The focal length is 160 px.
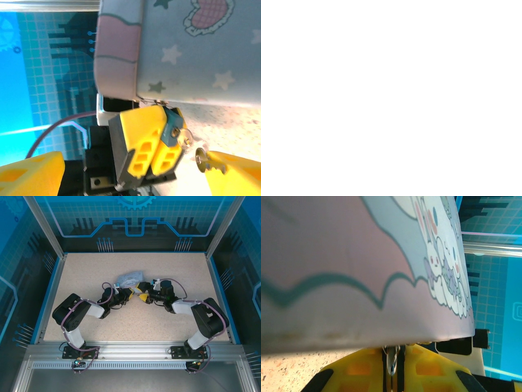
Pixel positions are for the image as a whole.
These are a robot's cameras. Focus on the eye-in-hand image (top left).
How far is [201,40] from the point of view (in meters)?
0.062

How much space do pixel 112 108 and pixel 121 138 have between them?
7.2 cm

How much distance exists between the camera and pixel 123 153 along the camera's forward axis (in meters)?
0.125

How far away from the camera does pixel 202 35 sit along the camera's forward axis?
0.202ft

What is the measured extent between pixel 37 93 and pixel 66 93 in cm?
11.3

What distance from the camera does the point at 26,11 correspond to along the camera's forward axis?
0.641 meters

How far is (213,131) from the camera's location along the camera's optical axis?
0.214 meters

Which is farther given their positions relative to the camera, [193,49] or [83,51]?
[83,51]

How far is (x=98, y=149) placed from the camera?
167mm

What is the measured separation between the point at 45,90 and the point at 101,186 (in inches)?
24.39

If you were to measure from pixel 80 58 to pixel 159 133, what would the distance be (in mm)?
657

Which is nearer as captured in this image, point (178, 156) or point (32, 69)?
point (178, 156)

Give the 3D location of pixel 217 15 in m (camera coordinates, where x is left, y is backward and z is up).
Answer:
(-0.033, -0.060, 0.032)

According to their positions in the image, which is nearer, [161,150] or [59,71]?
[161,150]

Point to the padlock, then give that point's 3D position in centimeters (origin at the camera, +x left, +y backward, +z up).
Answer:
(173, 128), at (-3.0, -11.4, -2.1)

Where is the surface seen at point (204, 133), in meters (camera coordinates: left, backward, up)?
(-0.107, -0.231, -0.050)

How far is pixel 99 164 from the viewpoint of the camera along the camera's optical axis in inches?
6.25

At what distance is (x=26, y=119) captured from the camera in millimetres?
646
